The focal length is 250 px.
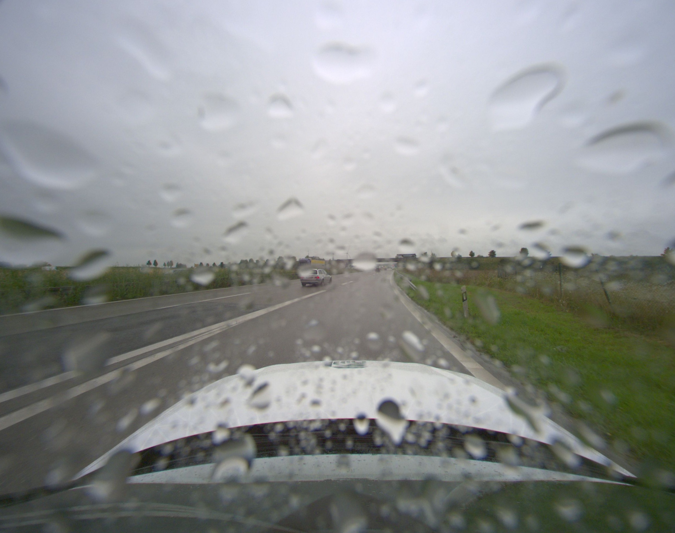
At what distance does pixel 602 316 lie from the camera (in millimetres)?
7528

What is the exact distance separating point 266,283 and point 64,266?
14399 mm

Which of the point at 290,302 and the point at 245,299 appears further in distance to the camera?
the point at 245,299

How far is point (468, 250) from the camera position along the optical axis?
744 centimetres

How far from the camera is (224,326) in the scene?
20.5ft

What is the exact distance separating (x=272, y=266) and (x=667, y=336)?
29.7m

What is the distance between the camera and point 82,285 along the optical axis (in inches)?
424

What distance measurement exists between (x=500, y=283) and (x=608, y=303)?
1178cm

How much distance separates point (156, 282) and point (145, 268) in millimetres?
1923

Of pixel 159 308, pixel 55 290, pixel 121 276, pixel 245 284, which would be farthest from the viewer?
pixel 245 284

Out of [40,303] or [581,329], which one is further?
[40,303]

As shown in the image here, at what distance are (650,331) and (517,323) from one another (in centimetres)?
264

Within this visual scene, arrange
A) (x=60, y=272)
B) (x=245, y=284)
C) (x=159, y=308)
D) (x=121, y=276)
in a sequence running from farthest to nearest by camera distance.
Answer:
(x=245, y=284) → (x=121, y=276) → (x=60, y=272) → (x=159, y=308)

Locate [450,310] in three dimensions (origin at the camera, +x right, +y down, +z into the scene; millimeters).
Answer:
(3539, 1470, 8268)

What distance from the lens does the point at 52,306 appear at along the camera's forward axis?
9.44 m

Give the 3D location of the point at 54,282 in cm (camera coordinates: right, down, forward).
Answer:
(-1165, 70, 1021)

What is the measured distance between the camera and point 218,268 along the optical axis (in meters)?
21.0

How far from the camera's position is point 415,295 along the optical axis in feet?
42.3

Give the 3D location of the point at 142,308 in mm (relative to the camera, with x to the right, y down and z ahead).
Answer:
(-7277, 1542, 9194)

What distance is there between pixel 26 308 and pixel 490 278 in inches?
1010

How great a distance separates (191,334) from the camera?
5.56 meters

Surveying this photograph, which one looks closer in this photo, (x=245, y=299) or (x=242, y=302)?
(x=242, y=302)

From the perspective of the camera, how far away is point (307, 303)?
10.4m
